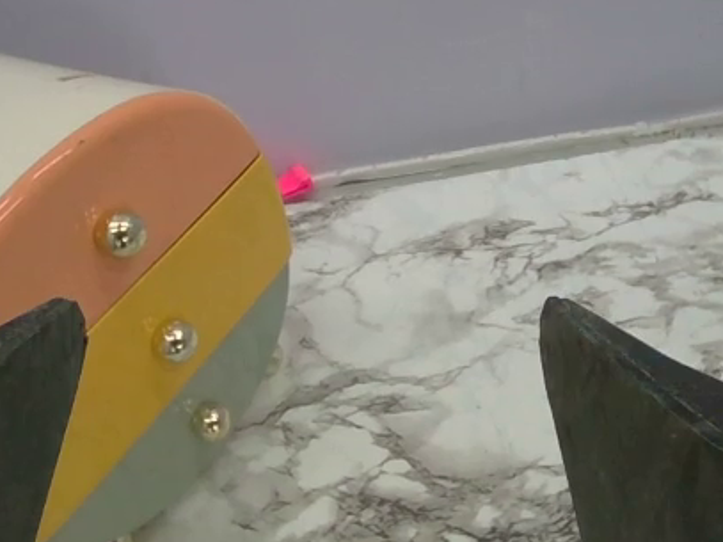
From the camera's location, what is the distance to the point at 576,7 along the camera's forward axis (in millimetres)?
605

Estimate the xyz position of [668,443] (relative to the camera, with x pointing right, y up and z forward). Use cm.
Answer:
(3.7, -2.1, 9.4)

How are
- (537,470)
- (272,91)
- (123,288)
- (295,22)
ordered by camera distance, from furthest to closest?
1. (272,91)
2. (295,22)
3. (537,470)
4. (123,288)

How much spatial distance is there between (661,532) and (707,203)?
562mm

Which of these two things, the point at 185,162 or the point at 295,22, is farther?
the point at 295,22

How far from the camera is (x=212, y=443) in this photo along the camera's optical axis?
0.476 m

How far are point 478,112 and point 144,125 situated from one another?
0.382 meters

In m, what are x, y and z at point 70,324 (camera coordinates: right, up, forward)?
(-0.054, -0.010, 0.141)

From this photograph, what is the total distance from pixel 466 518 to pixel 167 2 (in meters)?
0.419

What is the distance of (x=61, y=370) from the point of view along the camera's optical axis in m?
0.137

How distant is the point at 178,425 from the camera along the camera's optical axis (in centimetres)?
43.3

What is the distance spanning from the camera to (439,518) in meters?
0.457

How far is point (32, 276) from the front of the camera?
0.320m

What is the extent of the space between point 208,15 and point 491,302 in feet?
1.002

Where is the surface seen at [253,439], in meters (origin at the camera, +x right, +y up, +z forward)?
(-0.071, -0.109, 0.510)

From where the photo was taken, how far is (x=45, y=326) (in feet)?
0.422

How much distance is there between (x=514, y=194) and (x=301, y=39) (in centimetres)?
21.5

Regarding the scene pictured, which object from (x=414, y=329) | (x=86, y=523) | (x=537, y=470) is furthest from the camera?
(x=414, y=329)

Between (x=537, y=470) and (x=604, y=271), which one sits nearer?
(x=537, y=470)

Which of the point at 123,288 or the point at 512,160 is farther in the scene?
the point at 512,160

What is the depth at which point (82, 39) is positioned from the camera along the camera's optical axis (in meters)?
0.583

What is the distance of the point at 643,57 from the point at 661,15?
4.0 centimetres

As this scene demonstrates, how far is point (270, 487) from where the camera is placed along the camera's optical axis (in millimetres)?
485
